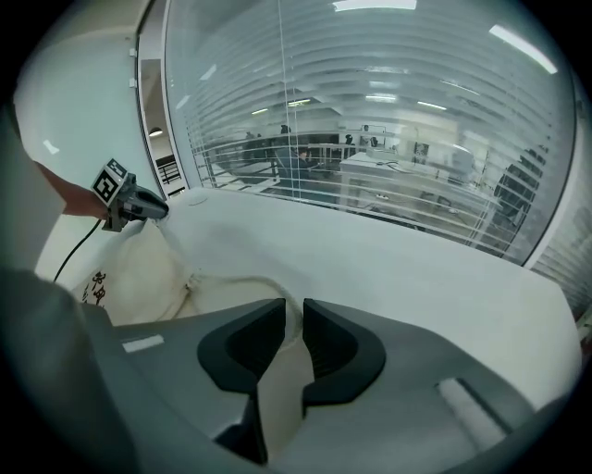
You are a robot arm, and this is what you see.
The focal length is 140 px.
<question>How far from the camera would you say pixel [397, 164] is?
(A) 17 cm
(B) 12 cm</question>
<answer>(A)</answer>
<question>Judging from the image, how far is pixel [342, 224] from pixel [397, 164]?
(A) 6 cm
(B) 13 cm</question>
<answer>(B)</answer>
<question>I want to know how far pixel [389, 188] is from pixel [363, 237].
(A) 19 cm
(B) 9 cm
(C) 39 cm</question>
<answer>(B)</answer>
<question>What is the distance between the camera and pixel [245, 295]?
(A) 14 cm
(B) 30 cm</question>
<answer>(A)</answer>
